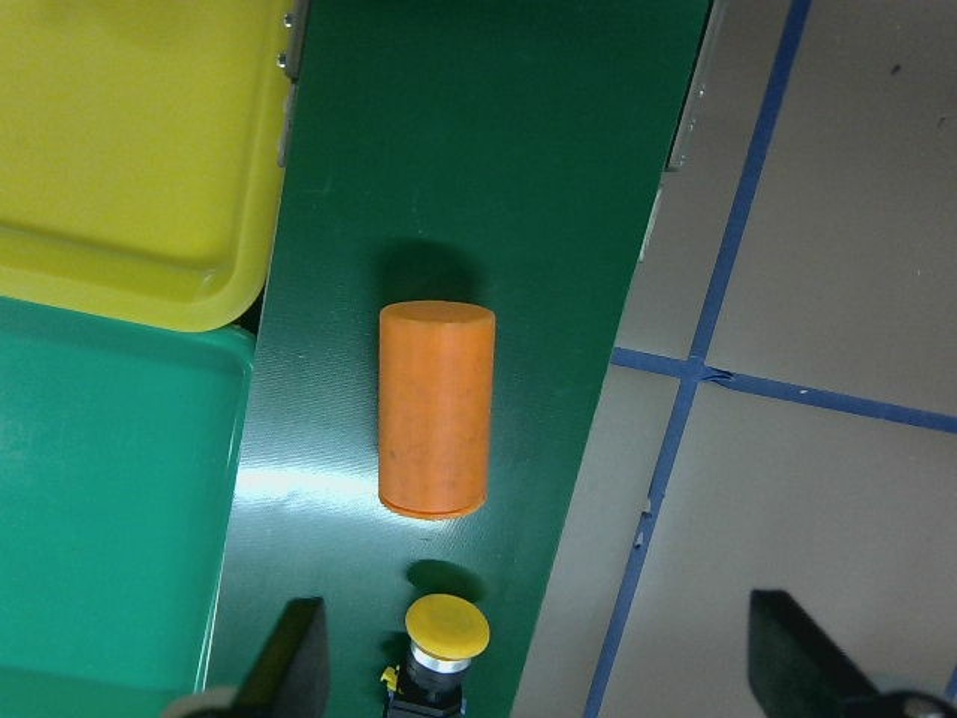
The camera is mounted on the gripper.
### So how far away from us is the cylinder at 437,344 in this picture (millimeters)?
258

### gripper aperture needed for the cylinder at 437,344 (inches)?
1.7

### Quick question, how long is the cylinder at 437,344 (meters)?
0.086

